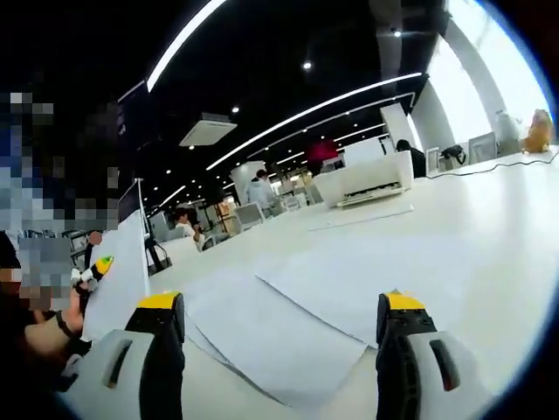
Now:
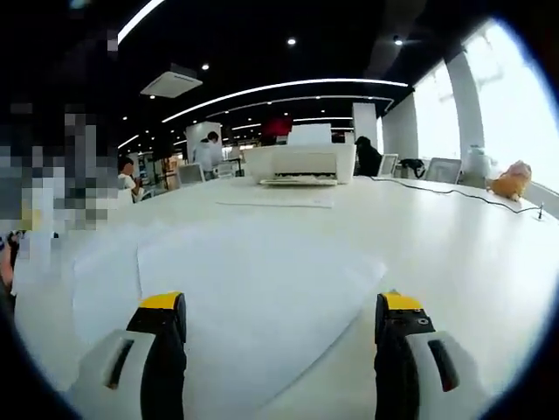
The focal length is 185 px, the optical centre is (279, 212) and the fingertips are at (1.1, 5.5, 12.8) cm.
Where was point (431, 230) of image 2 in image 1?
[490, 210]
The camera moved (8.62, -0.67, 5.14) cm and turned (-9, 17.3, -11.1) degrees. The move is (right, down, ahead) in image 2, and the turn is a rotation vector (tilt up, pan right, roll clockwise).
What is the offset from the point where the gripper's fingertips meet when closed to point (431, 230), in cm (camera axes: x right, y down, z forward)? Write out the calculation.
In image 1: (490, 210)
Lens distortion: too large to triangulate
Depth ≈ 21.8 cm
Right of the camera ≈ 24.1 cm
Down from the camera ≈ 2.9 cm
Offset = (right, down, depth) - fingertips = (24.1, 2.9, 21.8) - (1.1, 5.5, 12.8) = (23.0, -2.6, 9.0) cm
Between the fingers? no
